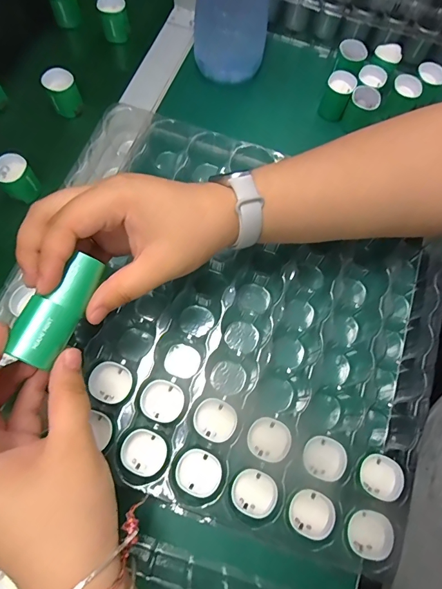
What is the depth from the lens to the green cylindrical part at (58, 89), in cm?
39.0
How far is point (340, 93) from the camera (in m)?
0.39
